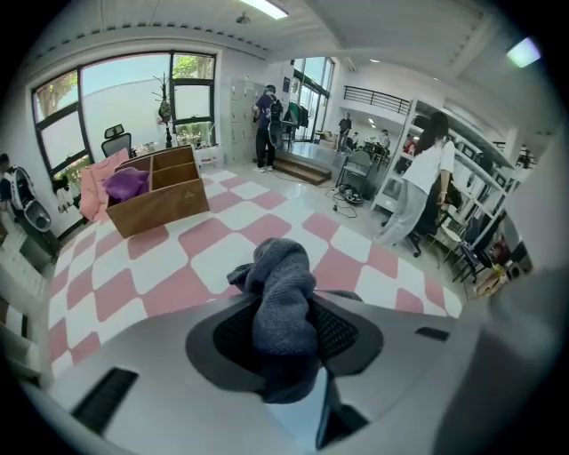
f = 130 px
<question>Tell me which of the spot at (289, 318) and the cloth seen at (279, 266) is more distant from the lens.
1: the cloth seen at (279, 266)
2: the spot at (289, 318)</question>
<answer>1</answer>
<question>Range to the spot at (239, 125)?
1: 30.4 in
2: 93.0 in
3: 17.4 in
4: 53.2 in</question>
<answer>2</answer>
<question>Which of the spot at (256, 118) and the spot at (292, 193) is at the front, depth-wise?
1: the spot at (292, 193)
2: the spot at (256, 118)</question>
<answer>1</answer>
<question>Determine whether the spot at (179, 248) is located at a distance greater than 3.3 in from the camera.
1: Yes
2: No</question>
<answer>1</answer>
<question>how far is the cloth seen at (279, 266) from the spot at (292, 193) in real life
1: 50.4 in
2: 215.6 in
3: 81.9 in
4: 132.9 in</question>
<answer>3</answer>
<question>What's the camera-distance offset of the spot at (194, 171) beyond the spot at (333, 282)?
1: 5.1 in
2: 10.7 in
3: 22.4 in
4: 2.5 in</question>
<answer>4</answer>
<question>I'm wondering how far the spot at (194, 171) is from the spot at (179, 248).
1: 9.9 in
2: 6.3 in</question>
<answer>2</answer>
